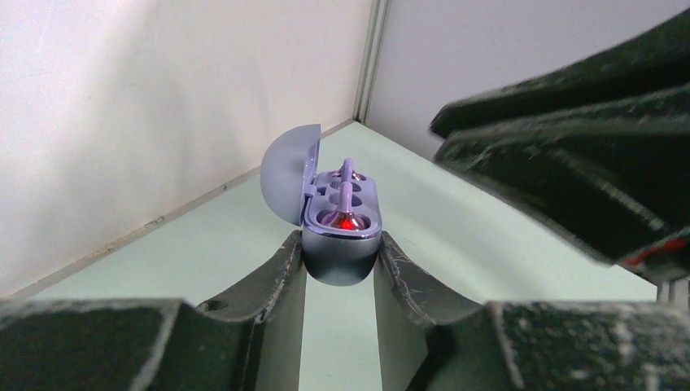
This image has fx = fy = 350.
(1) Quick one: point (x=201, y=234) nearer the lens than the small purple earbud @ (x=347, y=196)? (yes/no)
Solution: no
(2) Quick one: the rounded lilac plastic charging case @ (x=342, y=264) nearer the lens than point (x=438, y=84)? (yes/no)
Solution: yes
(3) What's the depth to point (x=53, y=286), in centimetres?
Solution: 47.5cm
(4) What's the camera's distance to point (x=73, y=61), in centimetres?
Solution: 38.9cm
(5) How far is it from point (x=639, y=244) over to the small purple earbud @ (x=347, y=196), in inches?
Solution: 4.1in
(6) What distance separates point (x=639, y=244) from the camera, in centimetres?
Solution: 12.1cm
